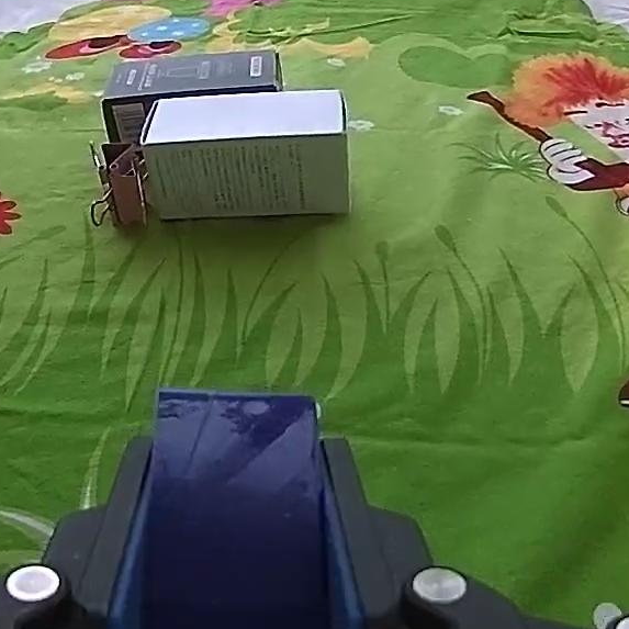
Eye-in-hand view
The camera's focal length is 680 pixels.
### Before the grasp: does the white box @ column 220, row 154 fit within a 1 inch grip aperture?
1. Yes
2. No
2.

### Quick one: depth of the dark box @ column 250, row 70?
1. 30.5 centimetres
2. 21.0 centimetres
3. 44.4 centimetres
1.

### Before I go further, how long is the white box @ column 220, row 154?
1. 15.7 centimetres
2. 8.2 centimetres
2.

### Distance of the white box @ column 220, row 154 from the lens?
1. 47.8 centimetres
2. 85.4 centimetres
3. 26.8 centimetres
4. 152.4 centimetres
3.

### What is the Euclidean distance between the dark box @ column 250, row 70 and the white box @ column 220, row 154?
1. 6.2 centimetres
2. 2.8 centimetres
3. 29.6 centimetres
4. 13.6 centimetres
1.

